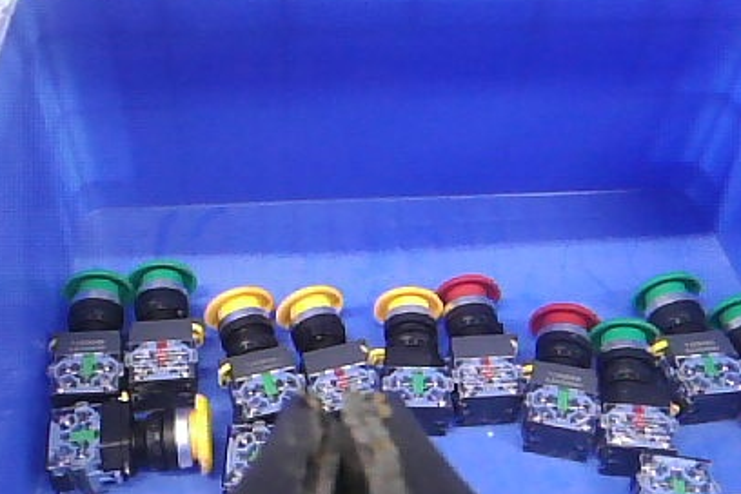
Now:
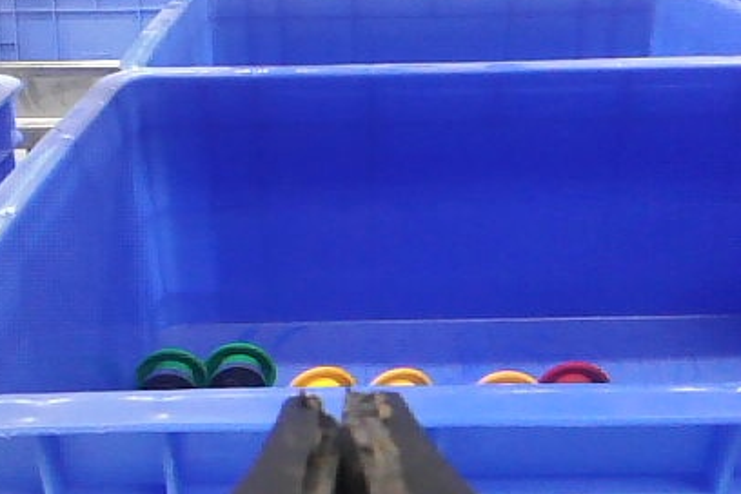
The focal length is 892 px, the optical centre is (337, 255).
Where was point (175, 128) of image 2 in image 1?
[78, 34]
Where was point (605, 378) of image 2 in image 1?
[498, 291]
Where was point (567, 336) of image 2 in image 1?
[470, 218]
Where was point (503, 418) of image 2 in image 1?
out of view
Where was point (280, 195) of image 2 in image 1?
[193, 95]
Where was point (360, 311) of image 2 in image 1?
[276, 194]
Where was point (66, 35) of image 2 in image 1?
out of view
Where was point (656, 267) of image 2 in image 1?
[557, 152]
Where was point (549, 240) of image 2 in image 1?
[459, 132]
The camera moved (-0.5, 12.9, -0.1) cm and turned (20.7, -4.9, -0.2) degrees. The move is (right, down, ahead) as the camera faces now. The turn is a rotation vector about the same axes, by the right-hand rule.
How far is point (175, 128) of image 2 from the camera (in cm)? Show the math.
Match in image 1: (78, 34)
Lens distortion: small
Without the rotation = (78, 34) rotated by (-20.7, 4.9, 0.2) degrees = (165, 362)
Disparity in y = 362 - 128 = 234 px
Pixels from centre = 362 - 255 = 107 px
Depth = (focal length × move down - pixels from centre × move ahead) / disparity = (892 × 12.9 - 107 × (-0.1)) / 234 = (11506.8 - (-10.7)) / 234 = 11517.5 / 234 = 49.2 cm
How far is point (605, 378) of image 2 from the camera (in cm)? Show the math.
Match in image 1: (498, 291)
Lens distortion: small
Without the rotation = (498, 291) rotated by (-20.7, 4.9, 0.2) degrees = (596, 639)
Disparity in y = 639 - 378 = 261 px
Pixels from centre = 639 - 255 = 384 px
Depth = (focal length × move down - pixels from centre × move ahead) / disparity = (892 × 12.9 - 384 × (-0.1)) / 261 = (11506.8 - (-38.4)) / 261 = 11545.2 / 261 = 44.2 cm
